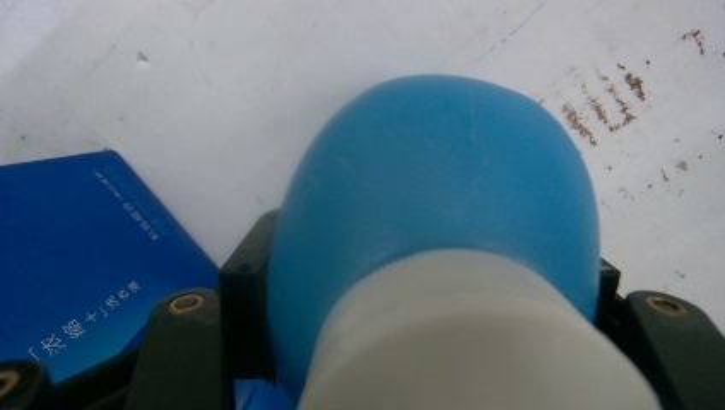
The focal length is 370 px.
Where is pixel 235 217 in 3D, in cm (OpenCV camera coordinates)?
(-7.9, 0.8, 22.9)

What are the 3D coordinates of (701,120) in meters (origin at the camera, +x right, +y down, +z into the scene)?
(0.184, -0.046, 0.200)

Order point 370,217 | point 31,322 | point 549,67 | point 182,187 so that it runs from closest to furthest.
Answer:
point 370,217, point 31,322, point 549,67, point 182,187

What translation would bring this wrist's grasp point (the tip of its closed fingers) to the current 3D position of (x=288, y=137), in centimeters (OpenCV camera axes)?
(-5.3, -4.7, 10.1)

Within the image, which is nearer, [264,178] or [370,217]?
[370,217]

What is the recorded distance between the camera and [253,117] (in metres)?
0.212

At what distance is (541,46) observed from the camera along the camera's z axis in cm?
19.4

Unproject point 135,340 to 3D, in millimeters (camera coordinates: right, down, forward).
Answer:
(-99, 59, 160)

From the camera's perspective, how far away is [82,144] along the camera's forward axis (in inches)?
8.72

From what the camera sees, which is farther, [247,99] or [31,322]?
[247,99]

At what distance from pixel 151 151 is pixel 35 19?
0.295 ft

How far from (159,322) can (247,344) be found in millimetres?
23

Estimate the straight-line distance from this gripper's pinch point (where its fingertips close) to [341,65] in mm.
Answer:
124

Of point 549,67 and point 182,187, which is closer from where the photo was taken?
point 549,67

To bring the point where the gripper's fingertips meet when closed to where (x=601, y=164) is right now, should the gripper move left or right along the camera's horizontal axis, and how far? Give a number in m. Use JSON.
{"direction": "right", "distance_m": 0.125}

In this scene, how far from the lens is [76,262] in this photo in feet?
0.517

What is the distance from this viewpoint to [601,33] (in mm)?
191

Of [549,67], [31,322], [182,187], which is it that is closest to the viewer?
[31,322]

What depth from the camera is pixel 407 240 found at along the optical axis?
3.01 inches

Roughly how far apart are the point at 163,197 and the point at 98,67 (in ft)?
0.264

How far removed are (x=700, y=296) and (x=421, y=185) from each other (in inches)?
9.92

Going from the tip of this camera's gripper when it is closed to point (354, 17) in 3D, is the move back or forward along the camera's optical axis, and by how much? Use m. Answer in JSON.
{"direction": "forward", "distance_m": 0.082}

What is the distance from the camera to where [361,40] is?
198 mm

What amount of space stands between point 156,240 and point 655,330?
218 millimetres

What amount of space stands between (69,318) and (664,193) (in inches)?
11.77

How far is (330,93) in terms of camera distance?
207 millimetres

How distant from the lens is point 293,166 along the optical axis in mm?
219
